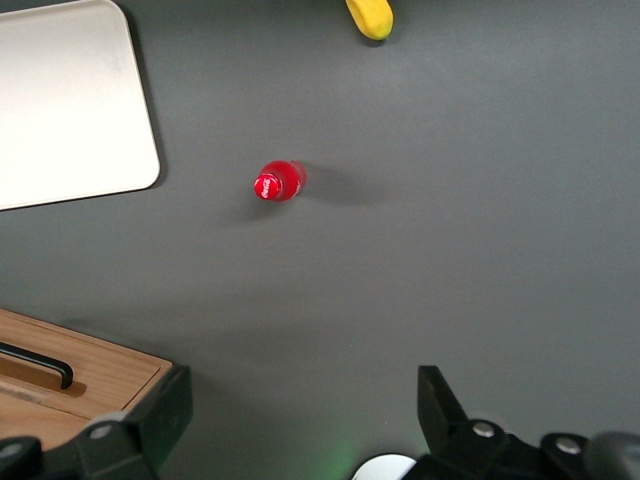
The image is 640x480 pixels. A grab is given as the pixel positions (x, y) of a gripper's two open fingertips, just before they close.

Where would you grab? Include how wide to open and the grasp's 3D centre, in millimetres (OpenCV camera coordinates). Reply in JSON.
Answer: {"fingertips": [[267, 162], [288, 204]], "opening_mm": 54, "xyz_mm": [-54, -66, 449]}

